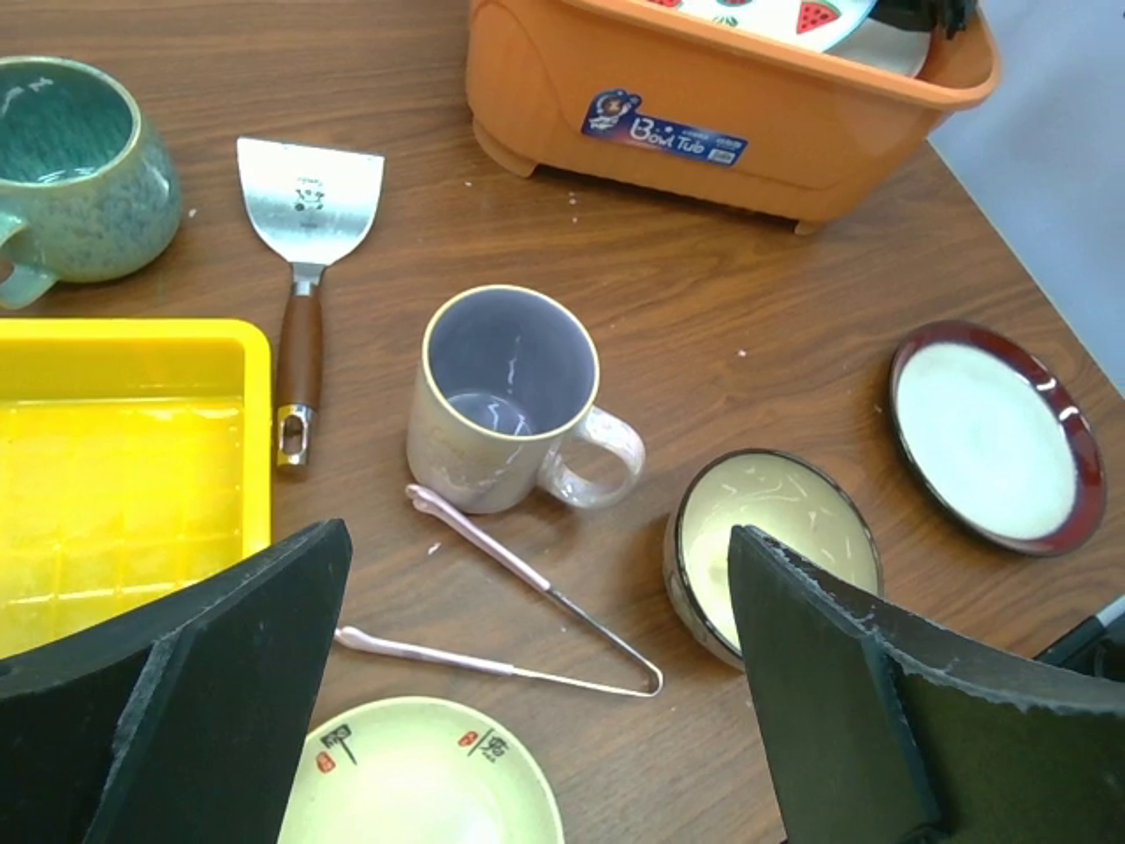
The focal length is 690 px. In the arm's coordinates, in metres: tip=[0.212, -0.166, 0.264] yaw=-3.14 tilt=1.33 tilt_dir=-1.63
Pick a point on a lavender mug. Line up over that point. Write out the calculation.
Lavender mug: at (505, 385)
Where the gripper would land: (430, 684)
Error right in the picture ≈ 0.025 m
Error up in the picture ≈ 0.166 m
Picture right, in the arm's axes = (cos(yaw), sin(yaw)) = (cos(-3.14), sin(-3.14)) = (-1.000, -0.002)
Picture up, in the arm's axes = (-sin(yaw), cos(yaw)) = (0.002, -1.000)
Move = error right · picture right + error up · picture up = 0.025 · (-1.000, -0.002) + 0.166 · (0.002, -1.000) = (-0.025, -0.166) m
Target = tip + move = (0.212, -0.166) + (-0.025, -0.166) = (0.187, -0.332) m
Length of the move = √((-0.025)² + (-0.166)²) = 0.168 m
Lined up before the move (within 0.02 m)? 0.168 ≥ 0.02, so no
